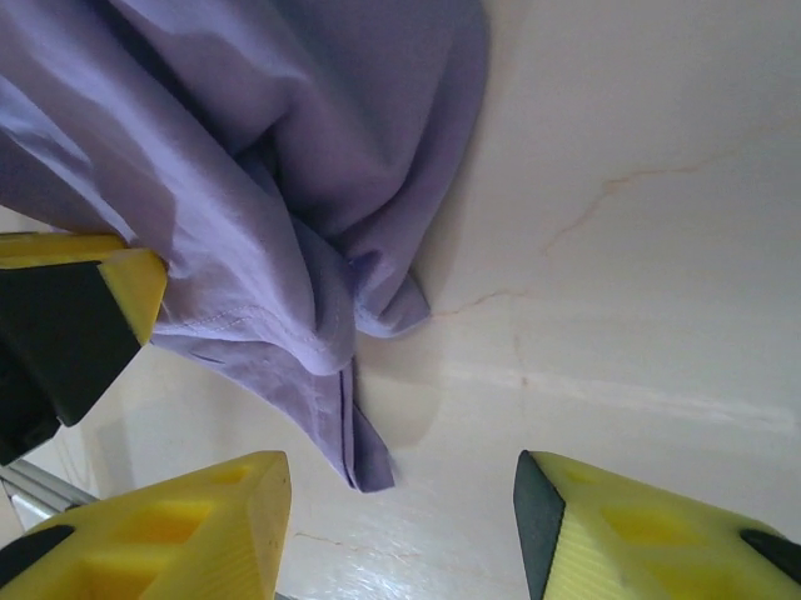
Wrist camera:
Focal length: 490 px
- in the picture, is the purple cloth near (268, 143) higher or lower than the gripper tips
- The purple cloth near (268, 143) is higher in the picture.
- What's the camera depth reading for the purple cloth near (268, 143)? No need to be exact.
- Close to 153 mm.
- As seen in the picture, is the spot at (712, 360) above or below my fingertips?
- The spot at (712, 360) appears above the fingertips in the picture.
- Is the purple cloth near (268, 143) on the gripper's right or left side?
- Left, judging by the image.
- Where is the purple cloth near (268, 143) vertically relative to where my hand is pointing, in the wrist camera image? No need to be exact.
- Offset is 47 mm up.
